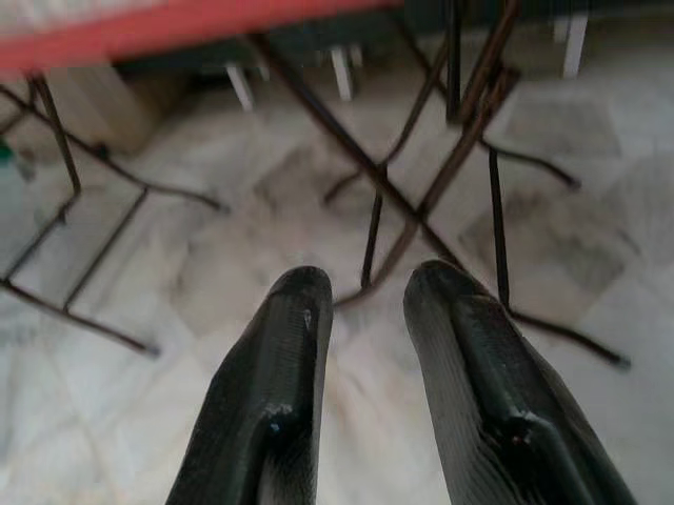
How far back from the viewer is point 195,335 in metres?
1.020

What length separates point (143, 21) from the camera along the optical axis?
216 mm

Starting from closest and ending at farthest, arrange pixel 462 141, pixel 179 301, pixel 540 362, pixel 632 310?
1. pixel 540 362
2. pixel 462 141
3. pixel 632 310
4. pixel 179 301

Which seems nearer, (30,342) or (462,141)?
(462,141)

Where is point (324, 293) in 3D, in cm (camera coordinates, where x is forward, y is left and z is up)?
(8.8, 0.4, -0.9)

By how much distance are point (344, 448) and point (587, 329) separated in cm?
52.7

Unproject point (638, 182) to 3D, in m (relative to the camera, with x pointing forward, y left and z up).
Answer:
(1.012, -0.708, 0.163)

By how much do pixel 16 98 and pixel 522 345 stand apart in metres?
1.283

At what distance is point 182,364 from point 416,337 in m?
0.988

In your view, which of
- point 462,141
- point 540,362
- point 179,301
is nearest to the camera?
point 540,362

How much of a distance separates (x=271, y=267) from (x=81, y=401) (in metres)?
0.532

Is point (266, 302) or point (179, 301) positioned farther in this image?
point (179, 301)

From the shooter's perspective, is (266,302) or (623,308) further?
(623,308)

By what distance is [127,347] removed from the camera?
1.040 metres

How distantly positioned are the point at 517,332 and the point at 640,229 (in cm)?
107.6

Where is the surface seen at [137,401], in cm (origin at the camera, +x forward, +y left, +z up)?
(93.8, 45.4, -33.5)

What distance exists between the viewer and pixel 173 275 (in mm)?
1181

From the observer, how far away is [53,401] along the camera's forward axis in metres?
0.987

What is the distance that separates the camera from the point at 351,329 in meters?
0.942

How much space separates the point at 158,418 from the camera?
2.960 feet

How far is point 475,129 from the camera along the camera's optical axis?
0.551m

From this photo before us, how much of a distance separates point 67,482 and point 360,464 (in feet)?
1.978

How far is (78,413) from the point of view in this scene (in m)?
0.950
